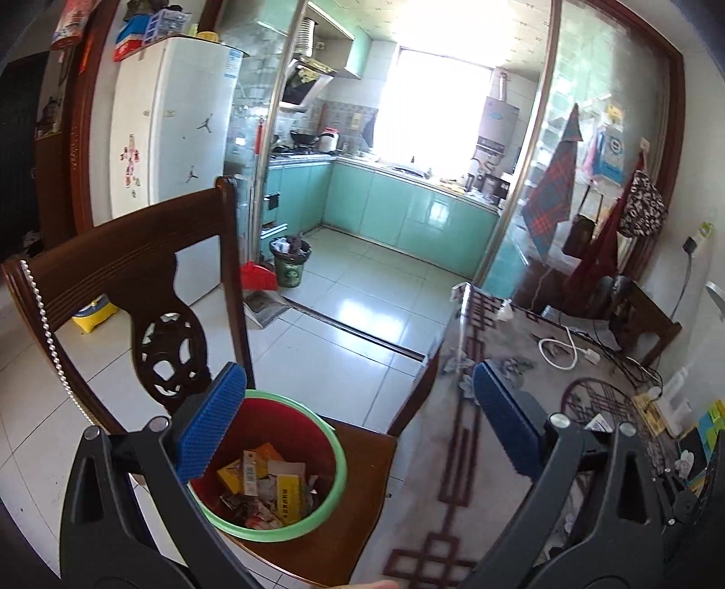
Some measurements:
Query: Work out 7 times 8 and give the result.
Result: 56
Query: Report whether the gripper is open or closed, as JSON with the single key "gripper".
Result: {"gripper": "open"}
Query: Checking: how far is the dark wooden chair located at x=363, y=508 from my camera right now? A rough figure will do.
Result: 464 mm
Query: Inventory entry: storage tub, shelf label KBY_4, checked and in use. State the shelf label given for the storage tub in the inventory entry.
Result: KBY_4
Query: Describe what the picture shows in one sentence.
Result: A two-fingered gripper is held over a dining area with a wooden chair carrying a tub of small boxes beside a patterned table, with a tiled kitchen visible through a glass-panelled doorway.
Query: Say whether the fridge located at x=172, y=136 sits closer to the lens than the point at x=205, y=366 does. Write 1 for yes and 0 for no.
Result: 0
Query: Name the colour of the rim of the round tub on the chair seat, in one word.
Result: Green
